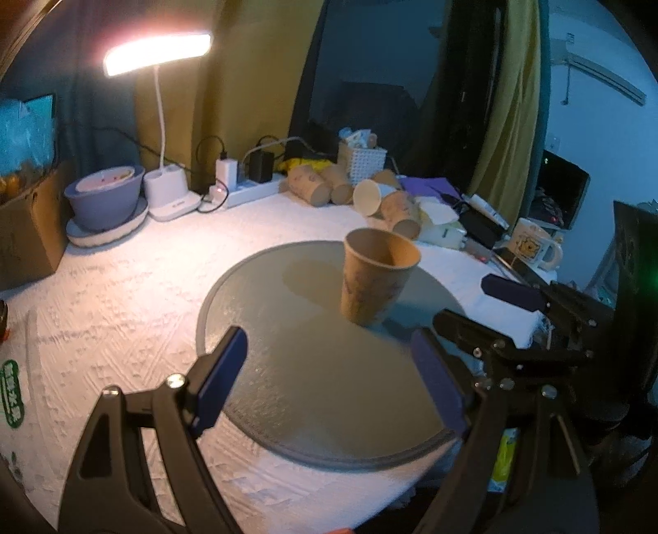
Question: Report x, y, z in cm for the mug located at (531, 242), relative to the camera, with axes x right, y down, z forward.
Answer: [43.6, -5.0, 40.6]

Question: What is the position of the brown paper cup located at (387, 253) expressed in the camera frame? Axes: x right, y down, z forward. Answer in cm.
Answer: [6.4, -1.3, 26.4]

